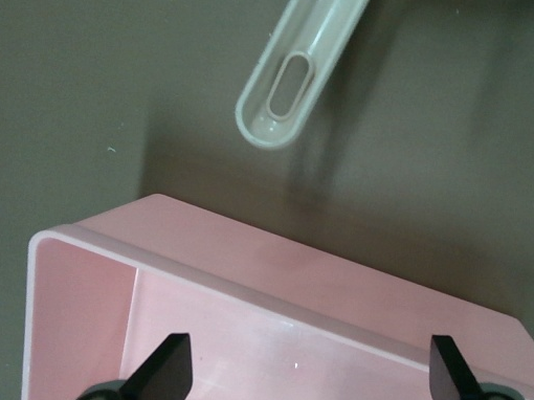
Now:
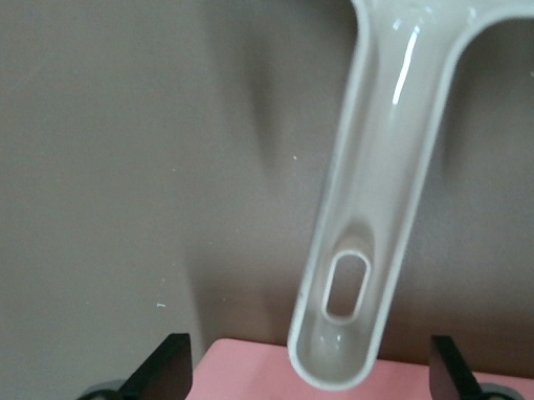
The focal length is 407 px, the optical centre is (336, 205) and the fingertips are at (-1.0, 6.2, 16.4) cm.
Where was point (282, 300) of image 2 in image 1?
[222, 164]
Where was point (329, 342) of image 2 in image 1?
[266, 123]
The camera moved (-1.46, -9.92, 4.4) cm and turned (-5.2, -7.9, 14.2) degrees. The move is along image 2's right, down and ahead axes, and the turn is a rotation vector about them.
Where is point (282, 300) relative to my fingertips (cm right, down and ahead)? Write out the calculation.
Same point in image 1: (222, 164)
Lens distortion: small
With the camera's turn undone = (222, 164) rotated by (5.2, 7.9, -14.2) degrees = (268, 150)
Shift in y = 150 - 300 = -150 px
Pixels from centre = 150 - 205 = -55 px
Depth = (focal length * move down - pixels from centre * move ahead) / shift = (407 * (-9.92) - (-55) * 4.4) / (-150) = (-4037.44 - (-242)) / (-150) = -3795.44 / (-150) = 25.3 cm
Right of the camera = (x - centre x) * depth / focal length = (282 - 336) * 25.3 / 407 = -3.4 cm
Down from the camera = (y - centre y) * depth / focal length = (300 - 205) * 25.3 / 407 = 5.9 cm
Offset = (right, down, depth) - fingertips = (-3.4, 5.9, 25.3) - (-1.0, 6.2, 16.4) = (-2.4, -0.3, 8.9) cm
Is that point where the fingertips would close? no
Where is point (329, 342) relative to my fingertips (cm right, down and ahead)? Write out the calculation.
Same point in image 1: (266, 123)
Lens distortion: small
With the camera's turn undone = (266, 123) rotated by (5.2, 7.9, -14.2) degrees = (299, 99)
Shift in y = 99 - 342 = -243 px
Pixels from centre = 99 - 205 = -106 px
Depth = (focal length * move down - pixels from centre * move ahead) / shift = (407 * (-9.92) - (-106) * 4.4) / (-243) = (-4037.44 - (-466.4)) / (-243) = -3571.04 / (-243) = 14.7 cm
Right of the camera = (x - centre x) * depth / focal length = (329 - 336) * 14.7 / 407 = -0.3 cm
Down from the camera = (y - centre y) * depth / focal length = (342 - 205) * 14.7 / 407 = 4.9 cm
Offset = (right, down, depth) - fingertips = (-0.3, 4.9, 14.7) - (-1.0, 6.2, 16.4) = (0.7, -1.3, -1.7) cm
Is that point where the fingertips would close? maybe
